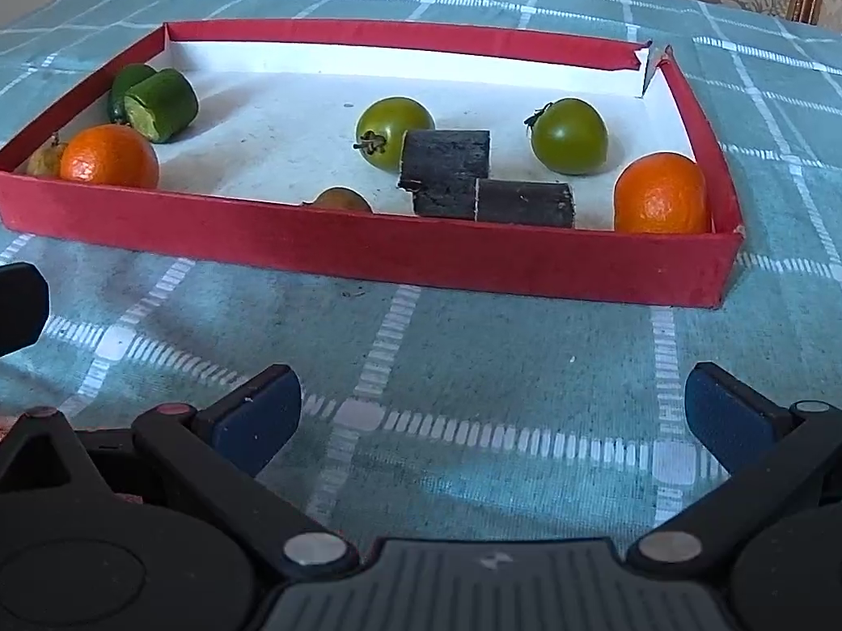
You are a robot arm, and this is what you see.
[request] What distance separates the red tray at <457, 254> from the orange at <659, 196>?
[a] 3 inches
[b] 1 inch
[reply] a
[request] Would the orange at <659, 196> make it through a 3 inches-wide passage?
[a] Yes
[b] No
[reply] a
